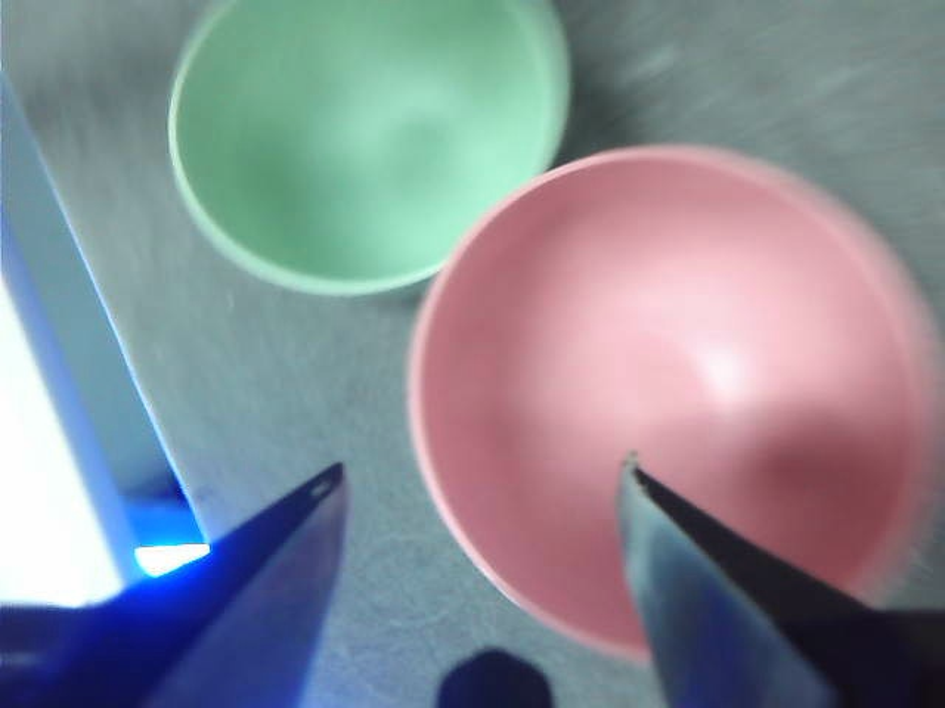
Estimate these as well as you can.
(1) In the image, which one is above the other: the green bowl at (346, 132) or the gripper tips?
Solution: the green bowl at (346, 132)
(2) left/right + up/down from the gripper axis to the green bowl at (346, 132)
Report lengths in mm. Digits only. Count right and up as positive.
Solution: [-62, 56]
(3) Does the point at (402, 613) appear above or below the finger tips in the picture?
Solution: below
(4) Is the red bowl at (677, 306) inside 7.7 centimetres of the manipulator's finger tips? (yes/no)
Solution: no
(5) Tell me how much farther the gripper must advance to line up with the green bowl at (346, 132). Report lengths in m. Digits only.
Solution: 0.205
